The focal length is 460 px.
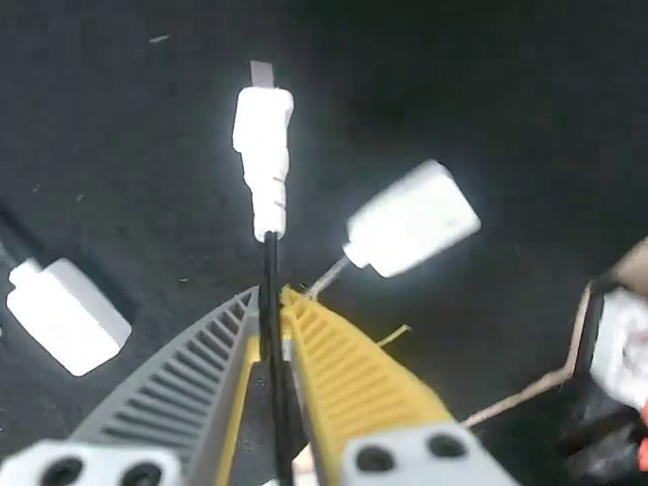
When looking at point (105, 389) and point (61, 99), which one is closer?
point (61, 99)

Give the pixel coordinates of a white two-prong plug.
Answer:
(264, 152)

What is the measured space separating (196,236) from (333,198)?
69 mm

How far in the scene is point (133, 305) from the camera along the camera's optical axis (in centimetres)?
23.8

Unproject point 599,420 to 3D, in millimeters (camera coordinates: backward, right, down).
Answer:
(-263, 164, 105)

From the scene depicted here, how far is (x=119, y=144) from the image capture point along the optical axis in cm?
20.6

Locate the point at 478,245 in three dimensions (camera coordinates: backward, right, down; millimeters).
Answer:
(-225, 81, 4)

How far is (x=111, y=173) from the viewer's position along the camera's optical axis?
0.692ft

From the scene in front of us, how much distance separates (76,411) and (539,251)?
0.266 m

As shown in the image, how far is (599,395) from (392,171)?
17.7 cm

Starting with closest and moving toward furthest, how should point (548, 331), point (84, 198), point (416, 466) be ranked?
point (416, 466) < point (84, 198) < point (548, 331)

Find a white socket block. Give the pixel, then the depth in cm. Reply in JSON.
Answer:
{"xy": [414, 222], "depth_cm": 20.2}

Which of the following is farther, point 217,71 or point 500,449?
point 500,449

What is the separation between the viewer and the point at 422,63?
7.60 inches

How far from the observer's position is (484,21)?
18.7 centimetres

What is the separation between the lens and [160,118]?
7.94 inches

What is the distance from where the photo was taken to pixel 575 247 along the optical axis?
226 millimetres

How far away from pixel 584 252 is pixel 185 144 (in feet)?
0.647

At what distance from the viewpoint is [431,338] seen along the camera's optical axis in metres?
0.247
